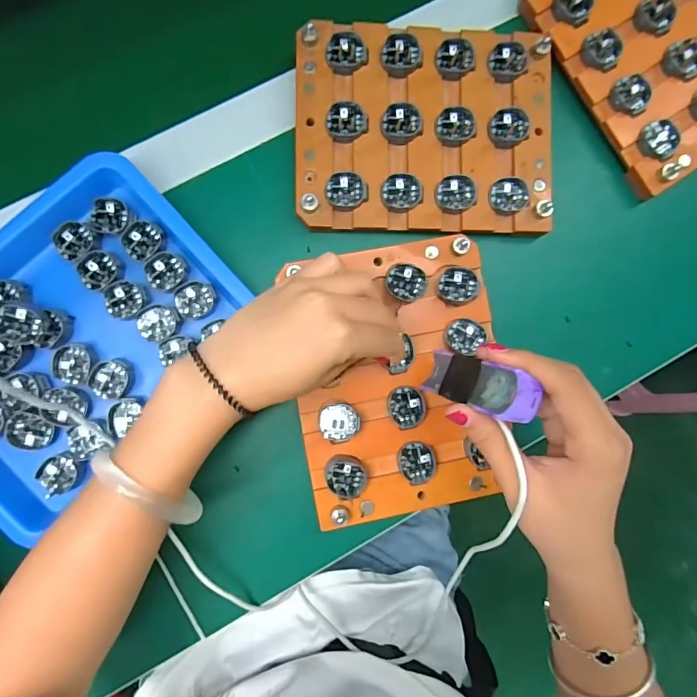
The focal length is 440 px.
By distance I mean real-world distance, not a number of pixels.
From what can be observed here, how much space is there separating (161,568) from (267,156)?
0.31m

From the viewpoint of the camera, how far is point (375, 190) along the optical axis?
1.044 ft

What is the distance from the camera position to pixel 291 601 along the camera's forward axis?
34.4 cm

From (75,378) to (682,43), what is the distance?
504mm

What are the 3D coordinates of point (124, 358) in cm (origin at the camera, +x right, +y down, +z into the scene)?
(-15.8, 0.7, 31.2)

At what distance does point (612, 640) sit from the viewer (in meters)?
0.25

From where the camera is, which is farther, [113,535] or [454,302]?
[454,302]

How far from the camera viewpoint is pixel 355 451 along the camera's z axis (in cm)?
31.7

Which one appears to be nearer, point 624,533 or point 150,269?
point 150,269

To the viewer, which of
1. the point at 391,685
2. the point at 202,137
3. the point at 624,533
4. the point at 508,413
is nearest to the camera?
the point at 508,413

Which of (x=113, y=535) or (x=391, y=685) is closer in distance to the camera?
(x=113, y=535)

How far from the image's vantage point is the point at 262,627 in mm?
339

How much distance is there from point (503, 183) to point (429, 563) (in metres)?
0.35

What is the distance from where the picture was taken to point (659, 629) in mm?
1203

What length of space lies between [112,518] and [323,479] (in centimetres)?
13.2

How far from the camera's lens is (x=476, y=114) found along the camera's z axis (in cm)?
32.6

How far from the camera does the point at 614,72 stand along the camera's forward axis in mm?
333

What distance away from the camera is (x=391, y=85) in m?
0.32

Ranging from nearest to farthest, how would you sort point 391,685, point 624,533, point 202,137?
point 391,685 < point 202,137 < point 624,533

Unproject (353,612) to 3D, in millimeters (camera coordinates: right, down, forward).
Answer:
(4, 201, 338)

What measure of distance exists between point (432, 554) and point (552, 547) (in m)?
0.21

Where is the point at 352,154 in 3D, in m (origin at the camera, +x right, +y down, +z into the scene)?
(0.003, -0.140, 0.320)

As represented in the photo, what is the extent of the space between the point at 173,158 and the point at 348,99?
0.13 meters
